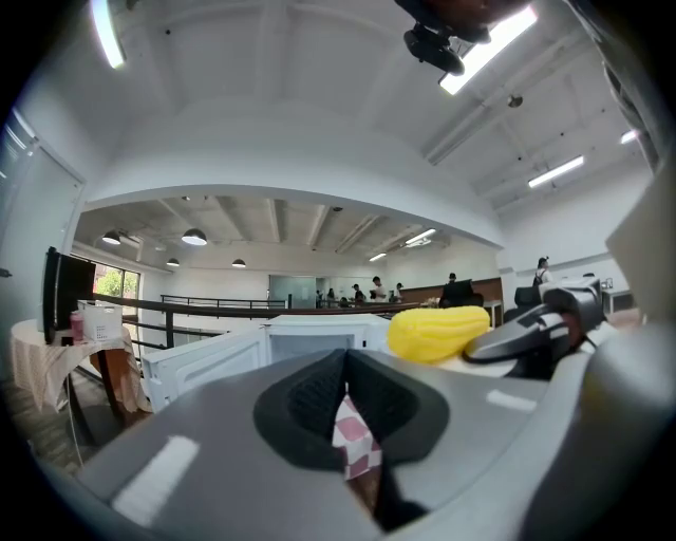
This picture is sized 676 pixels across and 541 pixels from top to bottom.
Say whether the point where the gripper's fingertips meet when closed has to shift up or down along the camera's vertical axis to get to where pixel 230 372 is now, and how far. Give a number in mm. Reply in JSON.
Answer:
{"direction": "down", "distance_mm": 172}

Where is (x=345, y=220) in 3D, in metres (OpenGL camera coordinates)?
(0.180, 1.503, -4.567)

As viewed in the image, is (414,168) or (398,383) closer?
(398,383)

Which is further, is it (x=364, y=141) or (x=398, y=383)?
(x=364, y=141)

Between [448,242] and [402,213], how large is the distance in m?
3.550

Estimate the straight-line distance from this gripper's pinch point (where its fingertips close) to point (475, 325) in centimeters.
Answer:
14.9

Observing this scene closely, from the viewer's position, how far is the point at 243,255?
463.5 centimetres

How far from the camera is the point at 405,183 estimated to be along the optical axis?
1996 mm

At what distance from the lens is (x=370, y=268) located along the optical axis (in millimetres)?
5477

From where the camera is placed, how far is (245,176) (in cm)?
131.1

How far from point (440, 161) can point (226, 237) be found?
595.9 centimetres

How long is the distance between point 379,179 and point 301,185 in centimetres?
101.6

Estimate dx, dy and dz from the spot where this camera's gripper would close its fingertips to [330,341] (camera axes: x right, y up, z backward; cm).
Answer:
(-4.1, -18.9, -41.1)

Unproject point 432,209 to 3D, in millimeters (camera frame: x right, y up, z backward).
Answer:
(1363, 908, -2076)

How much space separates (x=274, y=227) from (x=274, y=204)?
111.2 cm

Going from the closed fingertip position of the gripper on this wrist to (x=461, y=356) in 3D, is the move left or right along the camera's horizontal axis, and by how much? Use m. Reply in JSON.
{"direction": "right", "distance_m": 0.117}

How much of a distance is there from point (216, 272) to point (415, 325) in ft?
18.804

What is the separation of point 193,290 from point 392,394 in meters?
6.047

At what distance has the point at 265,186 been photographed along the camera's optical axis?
1365 millimetres

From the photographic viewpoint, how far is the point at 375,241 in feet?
17.483

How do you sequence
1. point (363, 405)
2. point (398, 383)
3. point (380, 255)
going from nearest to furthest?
point (398, 383), point (363, 405), point (380, 255)

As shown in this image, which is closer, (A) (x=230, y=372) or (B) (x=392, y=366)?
(B) (x=392, y=366)

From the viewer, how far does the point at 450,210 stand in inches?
88.32

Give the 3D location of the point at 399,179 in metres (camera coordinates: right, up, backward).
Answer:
(0.837, 1.290, -1.975)

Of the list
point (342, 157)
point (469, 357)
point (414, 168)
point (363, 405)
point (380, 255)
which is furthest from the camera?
point (380, 255)

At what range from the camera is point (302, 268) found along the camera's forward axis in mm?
5137

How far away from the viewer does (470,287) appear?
1204 mm
